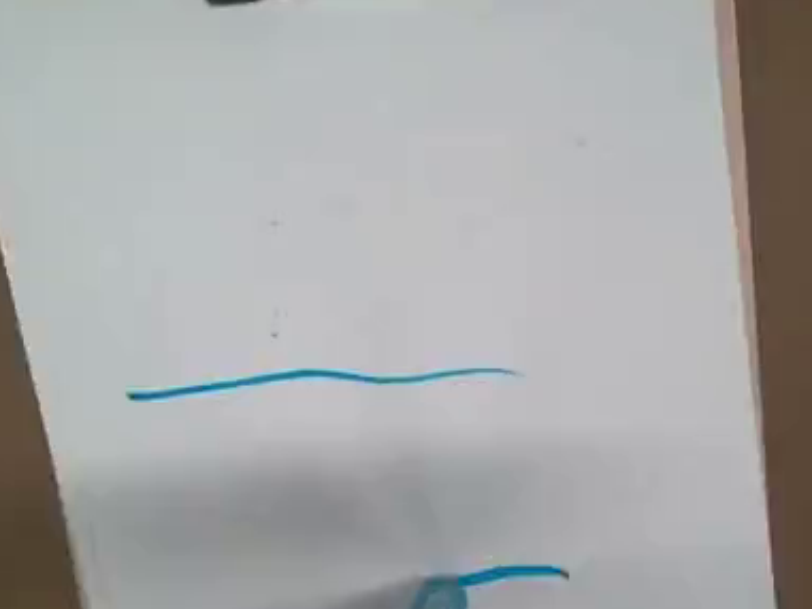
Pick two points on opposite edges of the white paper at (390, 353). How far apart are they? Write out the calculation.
True size ~ 21.9 cm
Opposite edges: (34, 381), (748, 326)
Apparent size = sqrt((748 - 34)**2 + (381 - 326)**2) = 716 px
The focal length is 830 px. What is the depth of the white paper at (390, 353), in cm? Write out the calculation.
Distance from the camera = focal length * true size / apparent size = 830 * 21.9 / 716 = 25.4 cm
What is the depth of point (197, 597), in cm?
24.8
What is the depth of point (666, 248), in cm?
26.1
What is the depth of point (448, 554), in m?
0.261
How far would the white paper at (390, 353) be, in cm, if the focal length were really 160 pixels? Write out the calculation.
Distance from the camera = focal length * true size / apparent size = 160 * 21.9 / 716 = 4.9 cm
